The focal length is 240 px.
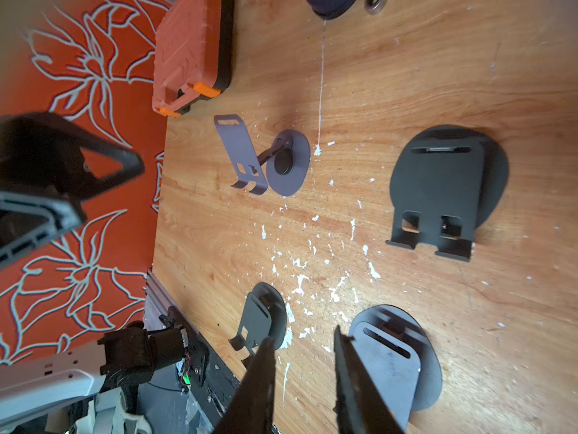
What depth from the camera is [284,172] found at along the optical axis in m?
0.327

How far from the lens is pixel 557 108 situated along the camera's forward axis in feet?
0.481

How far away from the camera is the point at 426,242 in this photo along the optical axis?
0.190 m

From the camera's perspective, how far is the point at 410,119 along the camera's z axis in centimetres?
21.5

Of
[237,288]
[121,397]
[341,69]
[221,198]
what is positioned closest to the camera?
[341,69]

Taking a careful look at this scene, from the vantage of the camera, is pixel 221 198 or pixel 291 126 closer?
pixel 291 126

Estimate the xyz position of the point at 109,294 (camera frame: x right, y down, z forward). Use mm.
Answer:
(-505, 205, 726)

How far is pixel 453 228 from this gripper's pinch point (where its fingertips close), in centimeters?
15.4

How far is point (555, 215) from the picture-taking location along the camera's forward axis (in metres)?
0.147

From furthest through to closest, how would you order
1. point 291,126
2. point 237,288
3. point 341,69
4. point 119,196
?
1. point 119,196
2. point 237,288
3. point 291,126
4. point 341,69

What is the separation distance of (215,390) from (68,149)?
1.430 ft

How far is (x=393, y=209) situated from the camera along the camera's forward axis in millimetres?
207

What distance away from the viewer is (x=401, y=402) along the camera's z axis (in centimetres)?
19.7

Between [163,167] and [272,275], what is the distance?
512mm

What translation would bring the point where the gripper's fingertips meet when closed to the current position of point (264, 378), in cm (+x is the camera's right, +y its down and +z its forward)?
(-1.4, -0.3, -2.0)

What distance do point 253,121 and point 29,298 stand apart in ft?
2.226

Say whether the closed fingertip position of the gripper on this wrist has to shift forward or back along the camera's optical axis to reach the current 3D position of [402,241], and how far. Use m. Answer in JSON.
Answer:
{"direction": "forward", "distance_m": 0.104}

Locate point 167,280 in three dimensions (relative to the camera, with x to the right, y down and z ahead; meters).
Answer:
(-0.309, 0.151, 0.648)

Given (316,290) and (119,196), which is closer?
(316,290)

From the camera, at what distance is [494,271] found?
169mm

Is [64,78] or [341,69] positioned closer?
[341,69]

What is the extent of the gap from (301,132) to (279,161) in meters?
0.047

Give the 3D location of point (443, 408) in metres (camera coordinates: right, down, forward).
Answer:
(0.125, 0.144, 0.191)

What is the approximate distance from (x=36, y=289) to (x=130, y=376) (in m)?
0.380

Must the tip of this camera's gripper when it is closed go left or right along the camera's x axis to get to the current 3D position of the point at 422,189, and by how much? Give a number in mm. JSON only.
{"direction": "right", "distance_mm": 103}

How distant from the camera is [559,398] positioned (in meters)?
0.144

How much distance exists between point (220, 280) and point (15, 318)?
54.5 cm
